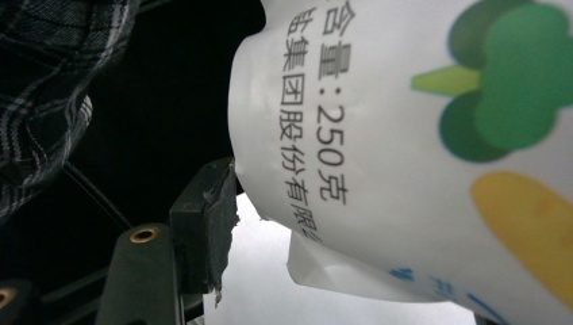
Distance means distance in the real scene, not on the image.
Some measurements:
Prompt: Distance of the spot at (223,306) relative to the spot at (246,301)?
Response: about 2.1 cm

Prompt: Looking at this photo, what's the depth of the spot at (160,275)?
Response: about 6.2 cm

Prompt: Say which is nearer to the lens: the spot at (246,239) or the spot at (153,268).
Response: the spot at (153,268)

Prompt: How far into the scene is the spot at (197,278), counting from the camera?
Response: about 7.7 cm

